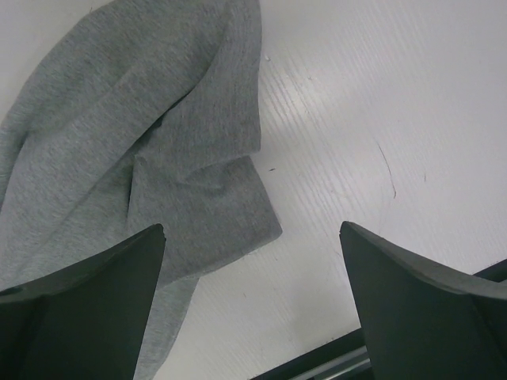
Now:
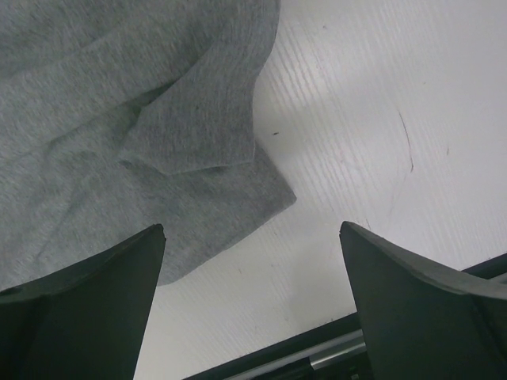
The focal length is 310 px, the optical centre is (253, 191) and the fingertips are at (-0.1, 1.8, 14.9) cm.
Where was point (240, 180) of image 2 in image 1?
[235, 207]
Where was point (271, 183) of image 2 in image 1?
[262, 214]
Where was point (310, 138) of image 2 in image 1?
[303, 172]
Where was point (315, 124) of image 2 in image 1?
[306, 159]
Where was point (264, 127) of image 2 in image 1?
[262, 164]
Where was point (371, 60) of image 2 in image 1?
[349, 100]
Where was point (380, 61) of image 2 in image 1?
[358, 100]
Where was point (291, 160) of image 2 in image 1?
[286, 192]
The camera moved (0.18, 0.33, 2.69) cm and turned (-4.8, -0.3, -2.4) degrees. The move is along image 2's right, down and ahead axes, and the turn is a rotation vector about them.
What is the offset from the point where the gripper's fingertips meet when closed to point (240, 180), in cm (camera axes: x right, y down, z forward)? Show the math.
Same point in image 1: (235, 207)
Lens distortion: small
Corrected for the turn = (235, 207) rotated by (4.8, 0.3, 2.4) degrees = (237, 180)
Disparity in x = 237 - 240 = -3 px, too small to triangulate
Depth ≈ 23.4 cm
Right of the camera = (x - centre x) · depth / focal length = (240 - 253) · 23.4 / 310 = -1.0 cm
Down from the camera = (y - centre y) · depth / focal length = (180 - 191) · 23.4 / 310 = -0.8 cm
Offset = (right, down, depth) - fingertips = (-1.0, -0.8, 23.4) - (-0.1, 1.8, 14.9) = (-0.9, -2.6, 8.5) cm
Between the fingers? no
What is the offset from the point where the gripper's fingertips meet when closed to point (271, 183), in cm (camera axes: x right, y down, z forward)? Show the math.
Same point in image 1: (262, 214)
Lens distortion: small
Corrected for the turn = (262, 214) rotated by (4.8, 0.3, 2.4) degrees = (263, 188)
Disparity in x = 263 - 271 = -8 px, too small to triangulate
Depth ≈ 23.4 cm
Right of the camera = (x - centre x) · depth / focal length = (271 - 253) · 23.4 / 310 = 1.4 cm
Down from the camera = (y - centre y) · depth / focal length = (183 - 191) · 23.4 / 310 = -0.6 cm
Offset = (right, down, depth) - fingertips = (1.4, -0.6, 23.4) - (-0.1, 1.8, 14.9) = (1.5, -2.4, 8.5) cm
Between the fingers? no
